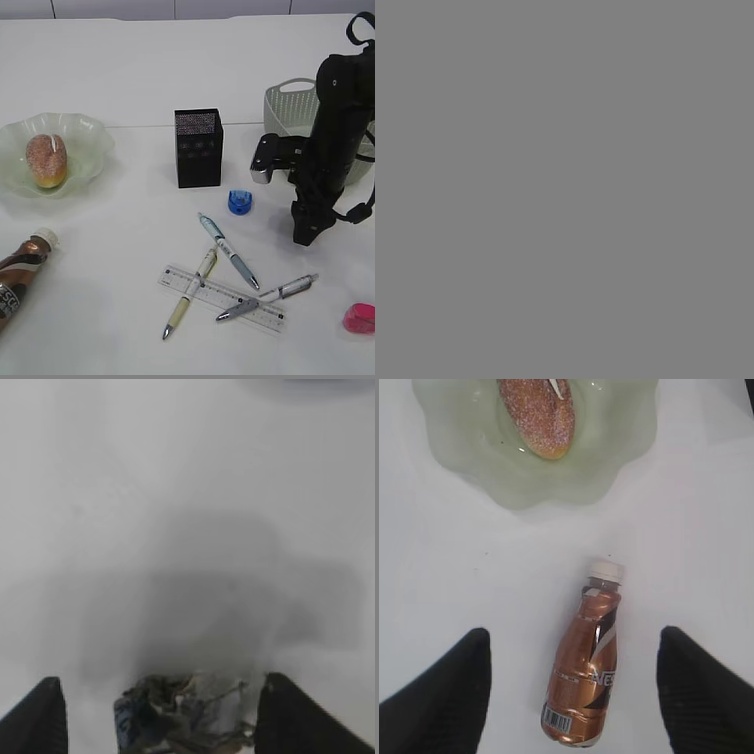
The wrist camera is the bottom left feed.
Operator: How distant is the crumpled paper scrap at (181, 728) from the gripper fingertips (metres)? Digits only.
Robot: 0.012
